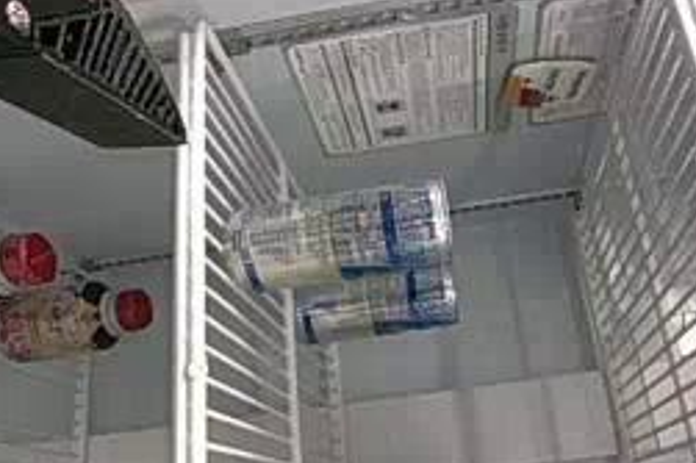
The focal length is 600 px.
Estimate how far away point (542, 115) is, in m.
0.510
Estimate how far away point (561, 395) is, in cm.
59.7
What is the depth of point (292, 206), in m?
0.359
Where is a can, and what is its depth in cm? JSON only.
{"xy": [328, 239], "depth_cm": 35.0}
